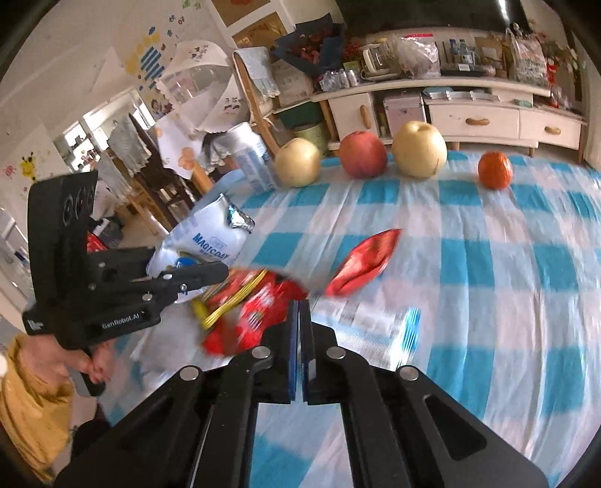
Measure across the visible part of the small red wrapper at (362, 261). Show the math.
True size ~ 3.3 cm
Endpoints: (352, 250), (376, 277)
Size in the image = sqrt((376 - 352)**2 + (277 - 250)**2) = 36 px
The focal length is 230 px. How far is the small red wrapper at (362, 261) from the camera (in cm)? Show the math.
Distance from the camera = focal length * true size / size in the image = 230 * 3.3 / 36 = 21.1 cm
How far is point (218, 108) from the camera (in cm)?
103.3
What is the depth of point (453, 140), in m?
0.947
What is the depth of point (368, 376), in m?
0.066
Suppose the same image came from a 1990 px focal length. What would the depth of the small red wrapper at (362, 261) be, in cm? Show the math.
Distance from the camera = focal length * true size / size in the image = 1990 * 3.3 / 36 = 182.4 cm
